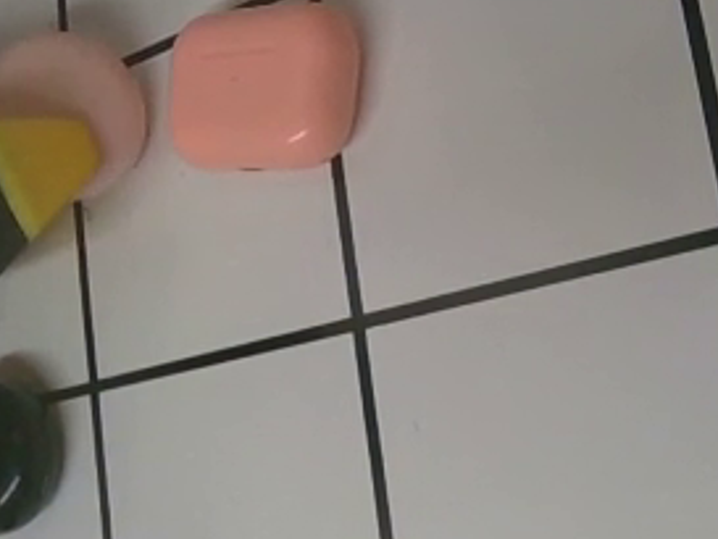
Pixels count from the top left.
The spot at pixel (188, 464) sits 0.303 meters from the camera.
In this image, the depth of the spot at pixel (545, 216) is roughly 0.252 meters.
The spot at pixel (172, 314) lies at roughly 0.313 meters from the camera.
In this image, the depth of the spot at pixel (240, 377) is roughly 0.296 meters.
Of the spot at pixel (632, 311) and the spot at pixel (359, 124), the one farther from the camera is the spot at pixel (359, 124).
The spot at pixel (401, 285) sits 0.272 meters from the camera.
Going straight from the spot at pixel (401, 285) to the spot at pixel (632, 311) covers 0.062 meters.
